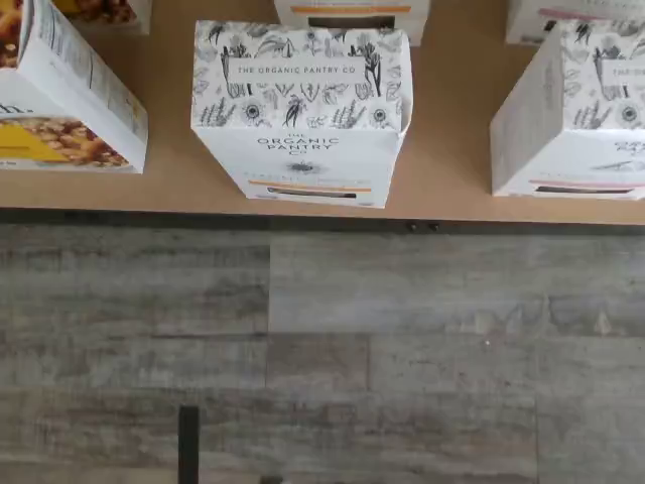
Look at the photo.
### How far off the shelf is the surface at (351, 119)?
0.184 metres

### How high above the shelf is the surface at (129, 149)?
0.039 metres

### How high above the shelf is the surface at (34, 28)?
0.195 metres

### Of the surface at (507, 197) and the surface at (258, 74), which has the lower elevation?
the surface at (507, 197)

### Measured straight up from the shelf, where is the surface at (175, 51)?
0.000 metres

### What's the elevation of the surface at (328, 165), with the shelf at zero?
0.123 metres

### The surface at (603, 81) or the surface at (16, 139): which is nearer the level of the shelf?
the surface at (16, 139)

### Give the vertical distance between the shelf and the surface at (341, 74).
0.190 metres

